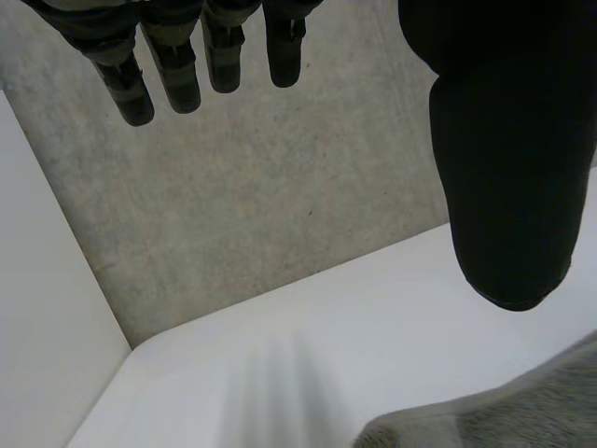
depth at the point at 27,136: 21 inches
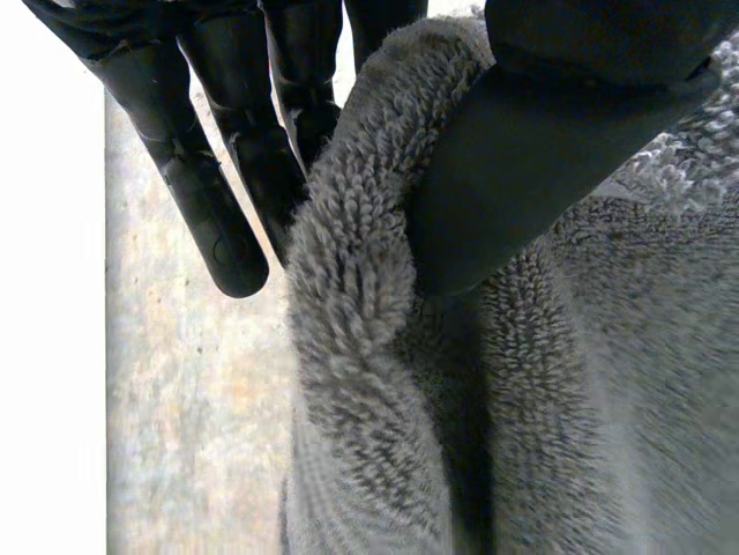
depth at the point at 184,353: 23 inches
